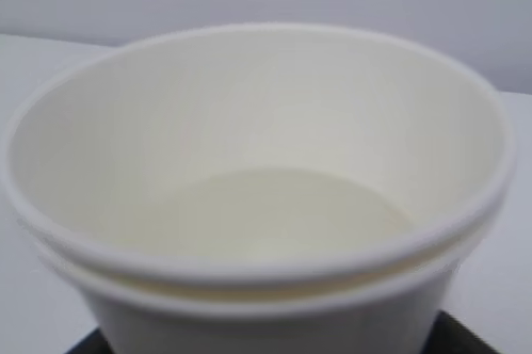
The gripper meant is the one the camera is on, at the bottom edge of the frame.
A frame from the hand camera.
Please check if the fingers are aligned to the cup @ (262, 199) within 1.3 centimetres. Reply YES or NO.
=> NO.
